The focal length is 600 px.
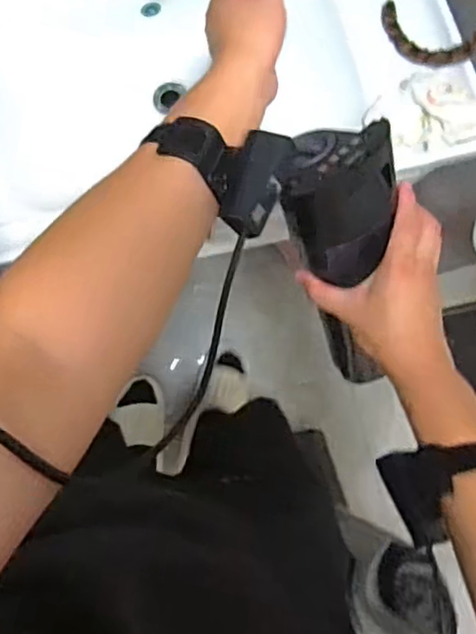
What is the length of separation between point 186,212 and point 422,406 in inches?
10.56

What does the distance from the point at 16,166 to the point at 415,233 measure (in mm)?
612

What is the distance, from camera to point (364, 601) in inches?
35.99

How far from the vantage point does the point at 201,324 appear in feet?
4.91

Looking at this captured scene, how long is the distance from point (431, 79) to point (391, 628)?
69.9 cm

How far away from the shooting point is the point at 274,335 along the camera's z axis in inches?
60.07

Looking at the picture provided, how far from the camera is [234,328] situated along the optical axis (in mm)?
1512

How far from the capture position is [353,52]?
858 mm

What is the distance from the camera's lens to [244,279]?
147.7 cm

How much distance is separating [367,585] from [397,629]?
0.178 ft

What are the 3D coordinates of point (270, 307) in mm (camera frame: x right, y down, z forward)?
(69, -38, 1515)

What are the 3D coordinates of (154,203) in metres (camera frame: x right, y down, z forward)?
(-0.053, -0.073, 0.372)

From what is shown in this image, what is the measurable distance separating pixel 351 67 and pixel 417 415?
1.803 ft

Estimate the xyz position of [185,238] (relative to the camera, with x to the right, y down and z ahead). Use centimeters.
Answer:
(-3.6, -5.3, 39.1)

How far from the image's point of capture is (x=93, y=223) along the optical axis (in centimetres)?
35.0

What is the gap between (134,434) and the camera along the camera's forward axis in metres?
1.48

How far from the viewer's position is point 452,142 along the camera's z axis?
2.630 ft

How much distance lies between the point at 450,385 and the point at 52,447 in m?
0.36
